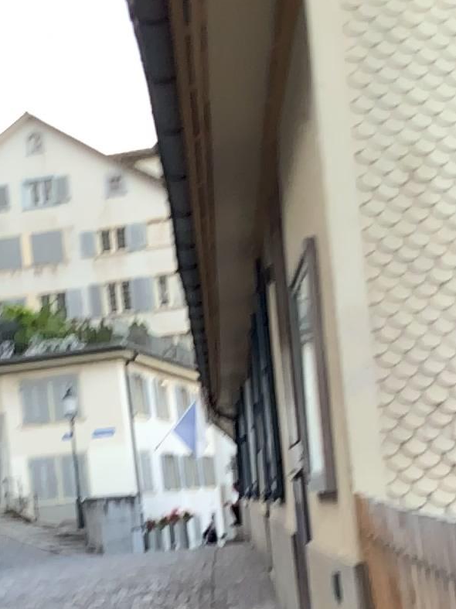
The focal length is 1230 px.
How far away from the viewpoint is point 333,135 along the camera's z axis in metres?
3.15

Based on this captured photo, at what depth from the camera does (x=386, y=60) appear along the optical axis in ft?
10.4

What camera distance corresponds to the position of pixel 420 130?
315cm

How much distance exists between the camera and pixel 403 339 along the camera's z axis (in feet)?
10.1

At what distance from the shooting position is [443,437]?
9.97ft
